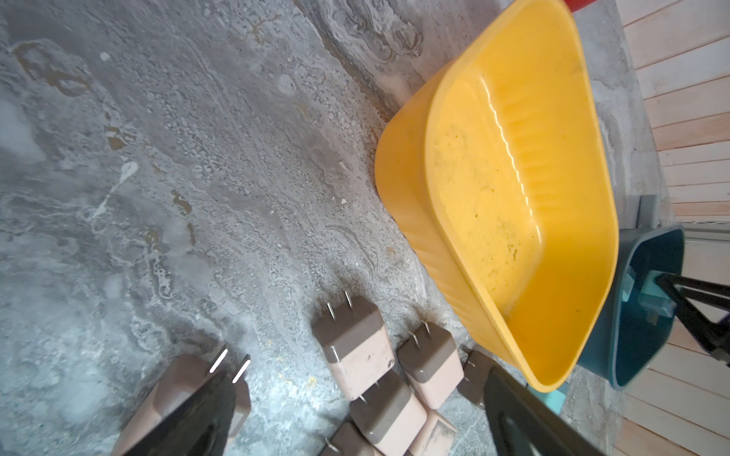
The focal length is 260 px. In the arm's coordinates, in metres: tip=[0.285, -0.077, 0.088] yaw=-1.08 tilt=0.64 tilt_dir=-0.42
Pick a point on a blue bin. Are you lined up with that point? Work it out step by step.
Blue bin: pixel (627, 339)
Spot straight below the gripper: (298, 310)
Gap right in the image ≈ 0.432 m
Gap up in the image ≈ -0.106 m
Image right, in the arm's axes = (cos(yaw), sin(yaw)) = (cos(-1.08), sin(-1.08)) = (0.471, -0.882)
Image up, in the arm's axes = (-sin(yaw), cos(yaw)) = (0.882, 0.471)
Move = gap right × image right + gap up × image up = 0.432 × (0.471, -0.882) + (-0.106) × (0.882, 0.471) = (0.110, -0.431) m
New position = tip + move = (0.285, -0.077) + (0.110, -0.431) = (0.395, -0.508) m
Distance to move = √(0.110² + (-0.431)²) = 0.445 m
Lined up (within 0.02 m)? 0.445 ≥ 0.02, so no
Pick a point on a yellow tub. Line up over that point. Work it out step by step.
Yellow tub: pixel (492, 181)
Spot straight below the gripper: (298, 310)
Gap right in the image ≈ 0.179 m
Gap up in the image ≈ 0.081 m
Image right, in the arm's axes = (cos(yaw), sin(yaw)) = (cos(-1.08), sin(-1.08)) = (0.471, -0.882)
Image up, in the arm's axes = (-sin(yaw), cos(yaw)) = (0.882, 0.471)
Move = gap right × image right + gap up × image up = 0.179 × (0.471, -0.882) + 0.081 × (0.882, 0.471) = (0.156, -0.120) m
New position = tip + move = (0.285, -0.077) + (0.156, -0.120) = (0.441, -0.197) m
Distance to move = √(0.156² + (-0.120)²) = 0.197 m
Lined up to begin with (within 0.02 m)? 0.197 ≥ 0.02, so no
